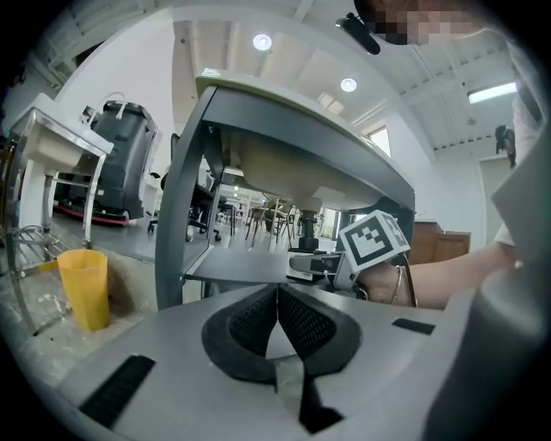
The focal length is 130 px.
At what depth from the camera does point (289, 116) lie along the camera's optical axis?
179 mm

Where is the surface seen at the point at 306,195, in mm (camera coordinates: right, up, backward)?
(87, 71, -358)

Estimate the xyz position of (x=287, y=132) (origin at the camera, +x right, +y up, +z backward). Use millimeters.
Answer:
(17, 138, -179)

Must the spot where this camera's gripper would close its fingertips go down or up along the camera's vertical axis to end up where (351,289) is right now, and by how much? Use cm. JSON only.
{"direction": "down", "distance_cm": 4.5}

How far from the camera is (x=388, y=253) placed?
12.2 centimetres

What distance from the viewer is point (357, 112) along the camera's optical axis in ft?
11.443

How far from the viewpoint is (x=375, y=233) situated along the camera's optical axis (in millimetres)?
141

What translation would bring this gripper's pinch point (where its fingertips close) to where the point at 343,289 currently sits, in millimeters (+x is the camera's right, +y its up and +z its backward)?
(89, -48, -53)

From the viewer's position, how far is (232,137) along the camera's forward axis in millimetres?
289

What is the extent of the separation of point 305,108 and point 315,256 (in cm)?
25.8

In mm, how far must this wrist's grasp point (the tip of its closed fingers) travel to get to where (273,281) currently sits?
167

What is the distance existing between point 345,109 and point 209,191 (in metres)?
5.872

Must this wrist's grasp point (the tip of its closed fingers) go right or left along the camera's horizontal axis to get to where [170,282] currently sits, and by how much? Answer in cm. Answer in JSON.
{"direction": "left", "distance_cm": 15.7}

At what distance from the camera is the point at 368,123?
3501mm

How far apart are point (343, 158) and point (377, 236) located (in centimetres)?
15.9

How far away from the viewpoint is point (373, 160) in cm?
24.5

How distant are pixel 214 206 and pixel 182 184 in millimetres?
335

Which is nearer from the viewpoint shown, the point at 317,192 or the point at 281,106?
the point at 281,106

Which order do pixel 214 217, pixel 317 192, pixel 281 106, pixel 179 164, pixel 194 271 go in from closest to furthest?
1. pixel 179 164
2. pixel 281 106
3. pixel 194 271
4. pixel 317 192
5. pixel 214 217

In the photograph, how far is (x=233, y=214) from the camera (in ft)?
5.728

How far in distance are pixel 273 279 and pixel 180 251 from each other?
0.189 m

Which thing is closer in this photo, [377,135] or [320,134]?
[320,134]

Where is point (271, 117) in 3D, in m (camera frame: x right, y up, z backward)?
(-0.007, 0.159, -0.170)

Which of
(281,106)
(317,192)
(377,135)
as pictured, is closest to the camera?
(281,106)

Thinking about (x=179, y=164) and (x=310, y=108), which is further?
(x=310, y=108)

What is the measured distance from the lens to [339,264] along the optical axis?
17.2 cm

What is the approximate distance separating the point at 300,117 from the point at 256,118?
7.6 centimetres
